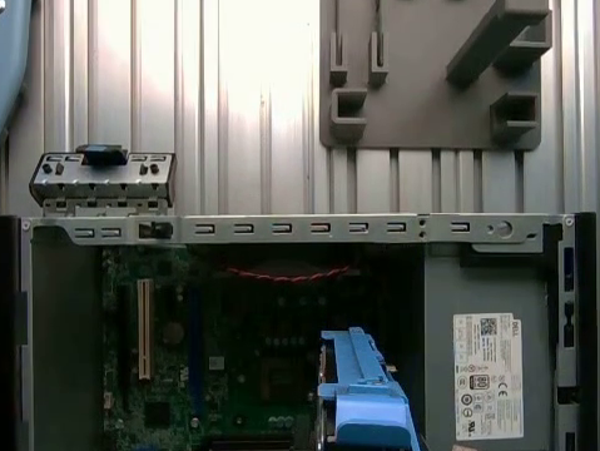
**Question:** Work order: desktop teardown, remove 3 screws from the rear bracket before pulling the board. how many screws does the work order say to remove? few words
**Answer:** 3 screws

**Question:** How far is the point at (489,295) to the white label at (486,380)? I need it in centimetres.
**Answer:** About 5.3 centimeters

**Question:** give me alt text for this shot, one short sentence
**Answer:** Top-down view of a desktop PC's insides on a ribbed metal surface, beside a grey fixture plate.

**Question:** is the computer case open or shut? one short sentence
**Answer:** The case is open, with the motherboard exposed.

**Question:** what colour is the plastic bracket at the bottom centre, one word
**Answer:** Blue

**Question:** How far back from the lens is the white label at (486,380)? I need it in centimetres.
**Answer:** About 29.3 centimeters

